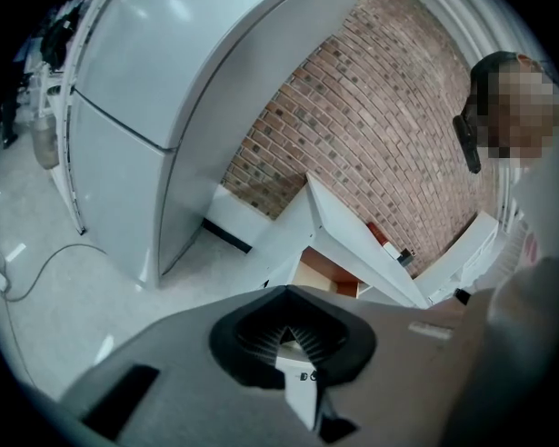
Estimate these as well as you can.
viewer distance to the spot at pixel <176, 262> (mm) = 672
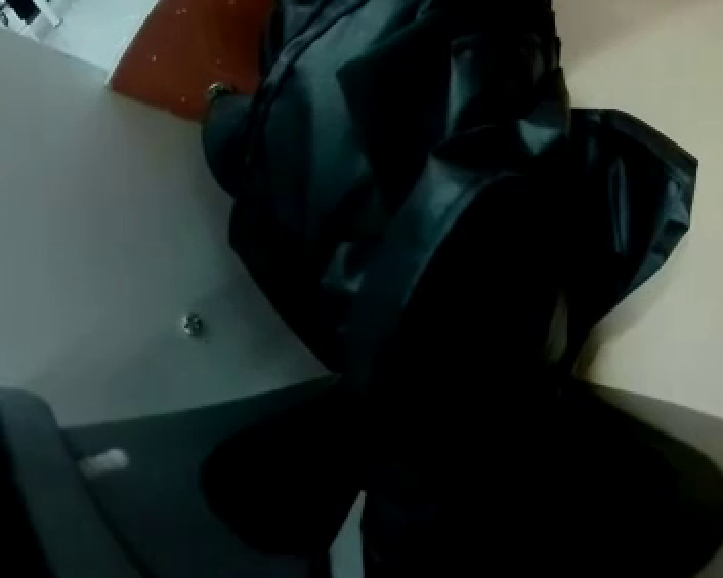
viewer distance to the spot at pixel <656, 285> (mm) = 92
